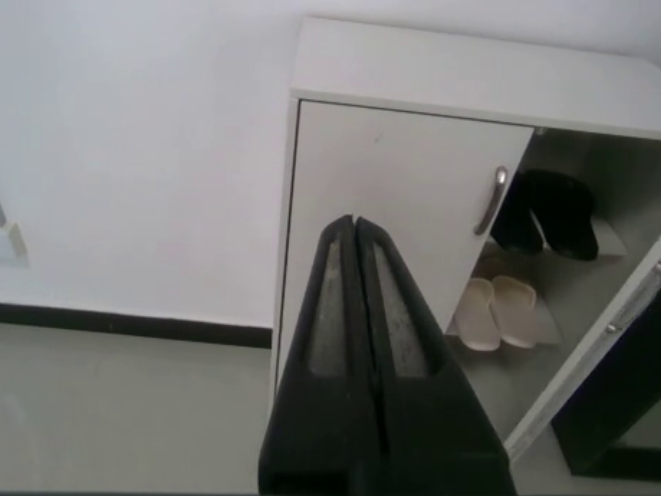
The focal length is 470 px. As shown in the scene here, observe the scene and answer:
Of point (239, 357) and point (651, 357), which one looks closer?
point (651, 357)

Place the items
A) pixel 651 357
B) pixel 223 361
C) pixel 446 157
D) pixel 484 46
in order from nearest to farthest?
pixel 446 157, pixel 484 46, pixel 651 357, pixel 223 361

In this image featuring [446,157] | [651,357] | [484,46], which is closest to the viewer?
[446,157]

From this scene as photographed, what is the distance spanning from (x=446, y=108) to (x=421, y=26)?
27.5cm

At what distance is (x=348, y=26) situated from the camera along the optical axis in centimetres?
63.2

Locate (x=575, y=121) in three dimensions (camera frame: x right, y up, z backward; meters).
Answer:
(0.236, 0.122, -0.462)

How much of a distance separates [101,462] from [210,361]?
28.2 centimetres

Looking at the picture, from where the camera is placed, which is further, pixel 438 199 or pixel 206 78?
pixel 206 78

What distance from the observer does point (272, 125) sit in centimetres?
74.8

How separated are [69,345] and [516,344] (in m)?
0.92

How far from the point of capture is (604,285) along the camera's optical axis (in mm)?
700

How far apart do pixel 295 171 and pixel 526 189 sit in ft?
1.33

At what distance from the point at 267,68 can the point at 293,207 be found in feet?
0.95

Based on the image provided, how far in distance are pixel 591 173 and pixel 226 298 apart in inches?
28.14

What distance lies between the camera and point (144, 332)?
105.0 cm

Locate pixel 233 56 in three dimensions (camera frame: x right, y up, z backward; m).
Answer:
(-0.142, 0.278, -0.682)

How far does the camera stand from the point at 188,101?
0.72 meters

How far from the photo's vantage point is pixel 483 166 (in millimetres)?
490

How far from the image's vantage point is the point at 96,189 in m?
0.82

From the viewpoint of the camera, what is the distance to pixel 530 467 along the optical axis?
97.5cm

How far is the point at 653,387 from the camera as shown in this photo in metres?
0.76

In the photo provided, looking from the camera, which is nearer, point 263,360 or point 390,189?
point 390,189

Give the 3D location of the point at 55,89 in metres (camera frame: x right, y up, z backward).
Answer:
(-0.423, 0.243, -0.709)
